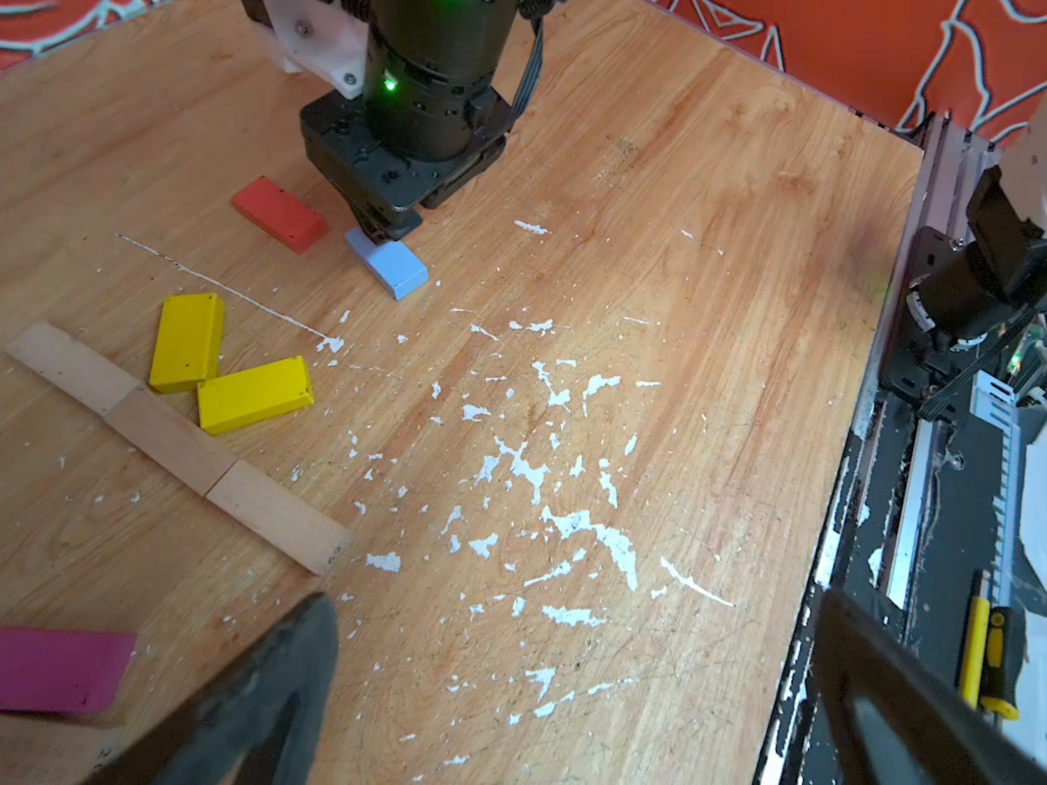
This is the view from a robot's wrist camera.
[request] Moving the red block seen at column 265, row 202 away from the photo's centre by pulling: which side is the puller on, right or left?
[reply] Left.
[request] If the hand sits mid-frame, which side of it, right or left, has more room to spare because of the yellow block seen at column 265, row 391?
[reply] Right.
